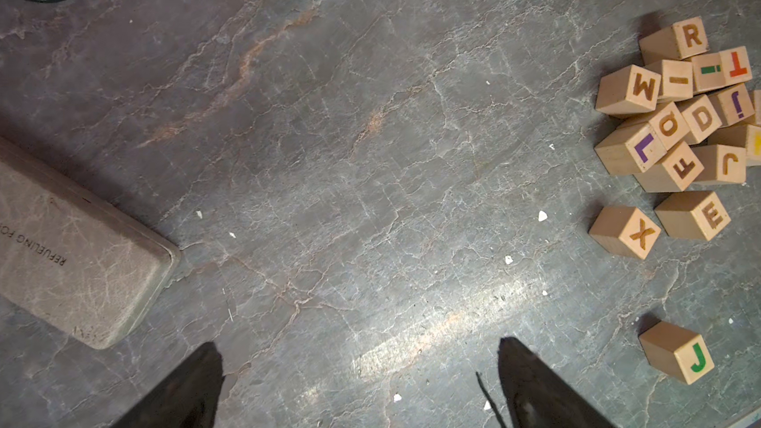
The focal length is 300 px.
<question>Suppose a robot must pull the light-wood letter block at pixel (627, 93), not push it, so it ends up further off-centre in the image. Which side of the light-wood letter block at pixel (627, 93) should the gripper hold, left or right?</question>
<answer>right</answer>
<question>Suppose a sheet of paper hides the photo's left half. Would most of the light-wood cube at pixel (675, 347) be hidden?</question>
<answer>no</answer>
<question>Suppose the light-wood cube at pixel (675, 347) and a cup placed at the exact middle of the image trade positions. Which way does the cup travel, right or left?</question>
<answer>right</answer>
